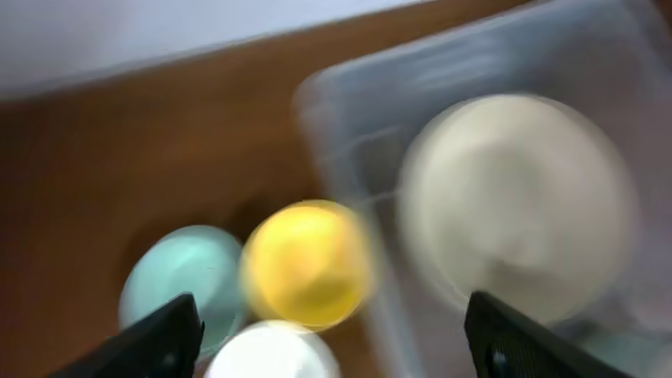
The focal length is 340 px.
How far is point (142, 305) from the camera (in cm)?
34.2
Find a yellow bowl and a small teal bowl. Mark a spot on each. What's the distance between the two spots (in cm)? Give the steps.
Yellow bowl: pixel (305, 267), depth ≈ 37.4 cm
Small teal bowl: pixel (187, 264), depth ≈ 38.0 cm
Difference in the image plane ≈ 13.2 cm
Depth difference = 38.0 − 37.4 = 0.6 cm
Distance = √(difference in the image plane² + depth difference²) = √(13.2² + 0.6²) = 13.2 cm
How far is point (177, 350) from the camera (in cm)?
8.3
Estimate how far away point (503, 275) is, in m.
0.333
